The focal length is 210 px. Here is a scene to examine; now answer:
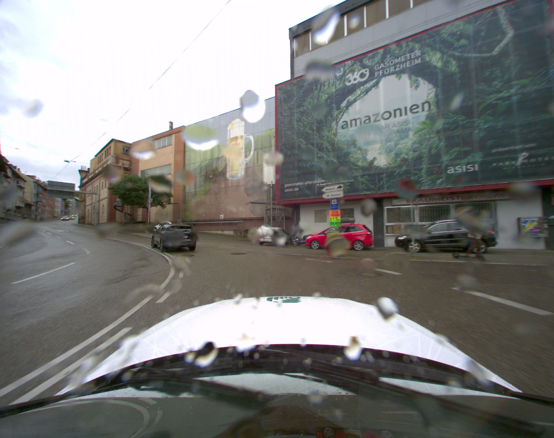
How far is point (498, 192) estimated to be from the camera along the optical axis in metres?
11.6

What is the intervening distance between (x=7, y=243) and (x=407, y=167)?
2731 centimetres

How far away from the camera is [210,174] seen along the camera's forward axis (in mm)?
31539

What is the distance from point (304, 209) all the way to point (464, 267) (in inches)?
433

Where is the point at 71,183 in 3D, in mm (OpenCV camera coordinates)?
(-40518, -6527, 40023)

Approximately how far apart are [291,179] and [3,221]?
69.1 m

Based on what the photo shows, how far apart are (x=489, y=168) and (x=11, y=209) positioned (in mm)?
86745

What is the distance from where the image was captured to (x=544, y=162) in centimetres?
1021

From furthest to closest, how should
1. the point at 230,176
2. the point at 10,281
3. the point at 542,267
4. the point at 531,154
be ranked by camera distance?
1. the point at 230,176
2. the point at 531,154
3. the point at 542,267
4. the point at 10,281

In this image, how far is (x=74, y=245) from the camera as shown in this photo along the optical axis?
13.6 m

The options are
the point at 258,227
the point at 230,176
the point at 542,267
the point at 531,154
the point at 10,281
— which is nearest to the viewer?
the point at 10,281

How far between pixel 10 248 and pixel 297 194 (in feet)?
60.8

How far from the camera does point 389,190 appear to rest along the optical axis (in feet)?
43.4

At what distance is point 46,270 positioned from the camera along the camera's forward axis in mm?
6960

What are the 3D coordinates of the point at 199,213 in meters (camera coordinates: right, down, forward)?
(-12.74, -0.68, 32.60)

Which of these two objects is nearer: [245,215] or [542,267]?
[542,267]

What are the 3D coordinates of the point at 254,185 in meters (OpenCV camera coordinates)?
(-3.63, -4.27, 28.17)

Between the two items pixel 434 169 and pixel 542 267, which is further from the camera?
pixel 434 169

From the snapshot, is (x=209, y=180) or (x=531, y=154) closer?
(x=531, y=154)

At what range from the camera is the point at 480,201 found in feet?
39.8

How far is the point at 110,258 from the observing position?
932cm

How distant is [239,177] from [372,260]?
2401 cm

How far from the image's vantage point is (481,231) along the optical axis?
848 centimetres
